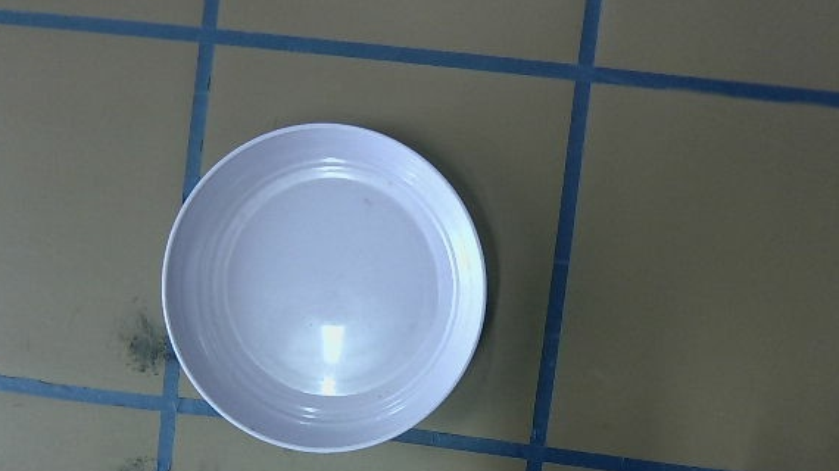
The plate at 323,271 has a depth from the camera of 44 cm.
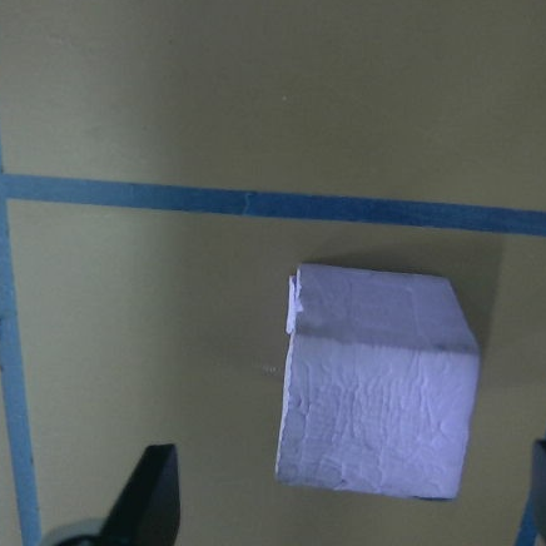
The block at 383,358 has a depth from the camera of 18 cm.
